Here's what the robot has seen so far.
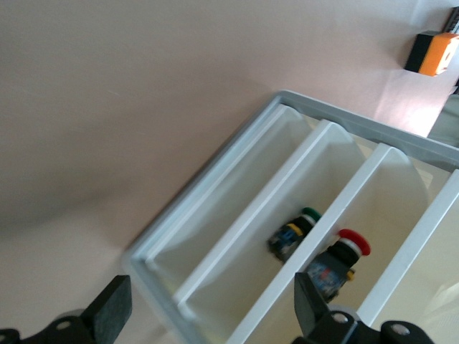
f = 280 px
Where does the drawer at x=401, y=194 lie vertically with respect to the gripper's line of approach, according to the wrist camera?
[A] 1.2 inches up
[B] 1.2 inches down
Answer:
A
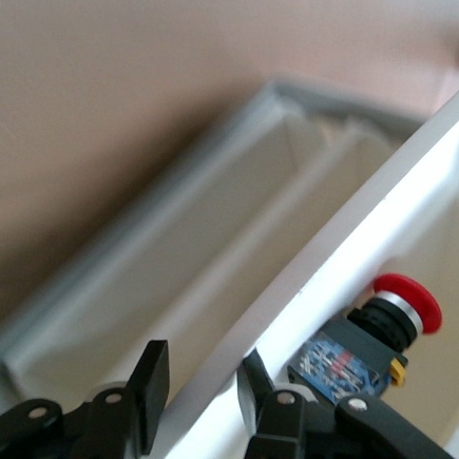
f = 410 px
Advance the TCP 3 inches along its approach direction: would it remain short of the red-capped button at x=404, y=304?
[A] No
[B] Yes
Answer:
A
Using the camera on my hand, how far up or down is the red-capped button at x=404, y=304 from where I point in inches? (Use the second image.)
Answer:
0.5 inches up
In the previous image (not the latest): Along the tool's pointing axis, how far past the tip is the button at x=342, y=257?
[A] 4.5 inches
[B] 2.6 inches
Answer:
A
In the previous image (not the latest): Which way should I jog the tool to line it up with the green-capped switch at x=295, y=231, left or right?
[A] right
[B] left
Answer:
A
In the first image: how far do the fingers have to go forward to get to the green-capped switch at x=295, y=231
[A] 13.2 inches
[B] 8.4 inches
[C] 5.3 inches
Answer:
C
